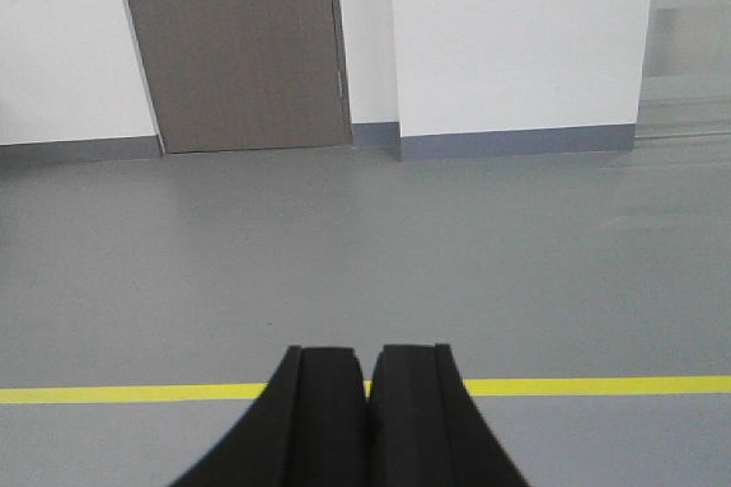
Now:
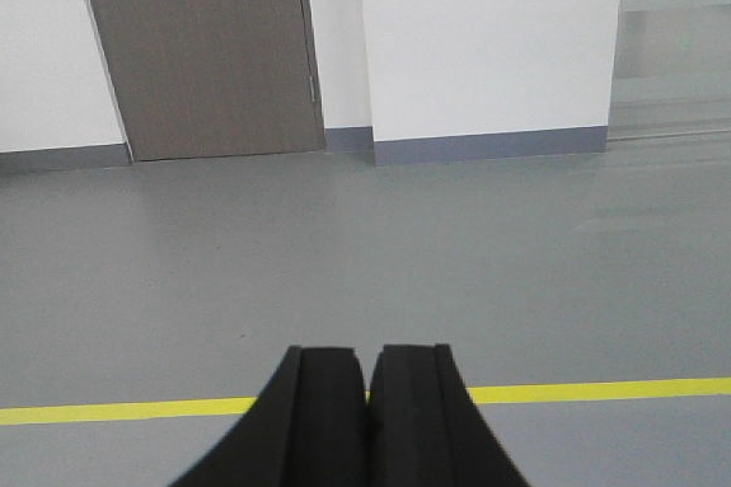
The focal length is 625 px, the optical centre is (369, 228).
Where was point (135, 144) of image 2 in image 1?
[166, 136]
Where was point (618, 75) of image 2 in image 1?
[648, 73]
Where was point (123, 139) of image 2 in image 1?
[155, 131]
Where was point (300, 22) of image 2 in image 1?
[330, 17]
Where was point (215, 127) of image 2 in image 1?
[244, 121]
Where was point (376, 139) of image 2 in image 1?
[403, 134]
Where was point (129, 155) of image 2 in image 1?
[160, 147]
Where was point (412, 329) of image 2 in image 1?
[434, 321]
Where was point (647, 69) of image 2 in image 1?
[678, 67]
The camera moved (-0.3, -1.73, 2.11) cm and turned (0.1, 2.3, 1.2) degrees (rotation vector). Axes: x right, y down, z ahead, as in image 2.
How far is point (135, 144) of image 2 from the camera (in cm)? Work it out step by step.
Same point in image 1: (166, 136)
Lens distortion: small
Without the rotation = (166, 136) rotated by (-0.1, -2.3, -1.2) degrees = (136, 140)
Disparity in y = 140 − 144 = -4 px, too small to triangulate
Depth by eye ≈ 282.4 cm
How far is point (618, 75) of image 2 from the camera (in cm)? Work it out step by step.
Same point in image 1: (648, 73)
Lens distortion: small
Without the rotation = (648, 73) rotated by (-0.1, -2.3, -1.2) degrees = (615, 71)
Disparity in y = 71 − 75 = -4 px, too small to triangulate
Depth by eye ≈ 243.3 cm
